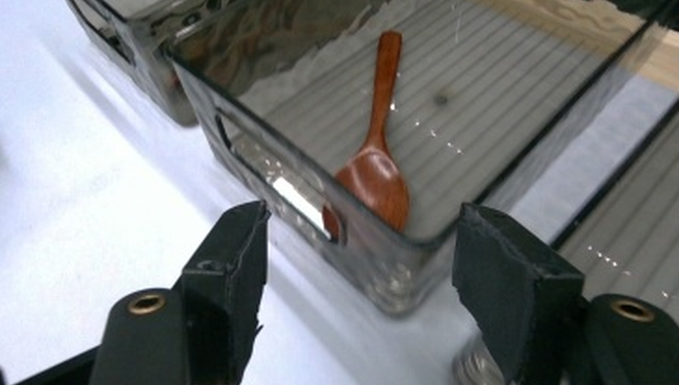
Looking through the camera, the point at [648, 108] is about 25.3 cm away.
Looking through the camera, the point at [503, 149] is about 23.9 cm away.
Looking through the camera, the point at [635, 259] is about 19.7 cm away.
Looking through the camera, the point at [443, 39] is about 29.9 cm away.
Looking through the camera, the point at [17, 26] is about 33.6 cm away.
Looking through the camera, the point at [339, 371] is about 17.4 cm away.
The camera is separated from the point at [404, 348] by 17.8 cm.
